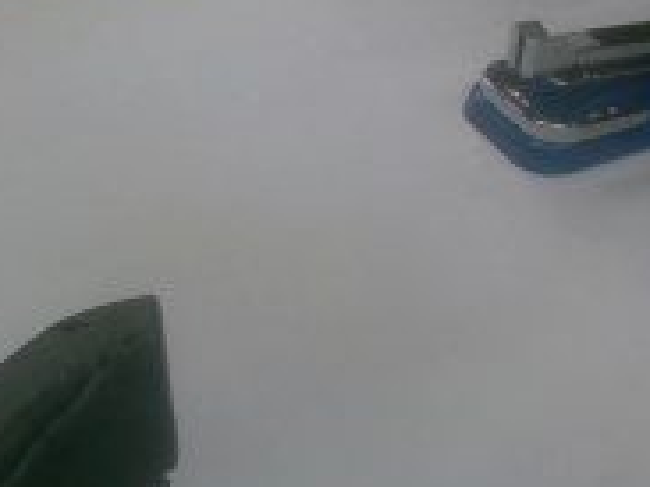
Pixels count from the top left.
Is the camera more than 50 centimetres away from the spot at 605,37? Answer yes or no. No.
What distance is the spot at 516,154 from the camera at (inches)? Around 10.5 inches.
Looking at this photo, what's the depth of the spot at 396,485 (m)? Depth: 0.174 metres.
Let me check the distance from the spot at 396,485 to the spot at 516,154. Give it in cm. About 13.6 centimetres, straight-line.
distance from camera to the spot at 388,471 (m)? Roughly 0.177 metres.
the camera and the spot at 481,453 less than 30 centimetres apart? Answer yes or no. Yes.
